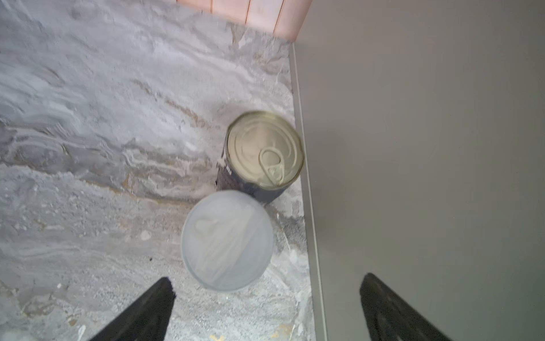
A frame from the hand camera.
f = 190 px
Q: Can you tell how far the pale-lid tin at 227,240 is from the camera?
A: 6.0 inches
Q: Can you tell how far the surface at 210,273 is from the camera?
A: 5.5 inches
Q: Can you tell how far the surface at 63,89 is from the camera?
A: 9.2 inches
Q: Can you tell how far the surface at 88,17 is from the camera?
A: 11.1 inches
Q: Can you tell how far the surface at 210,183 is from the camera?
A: 9.9 inches
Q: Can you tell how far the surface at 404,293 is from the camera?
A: 5.5 inches
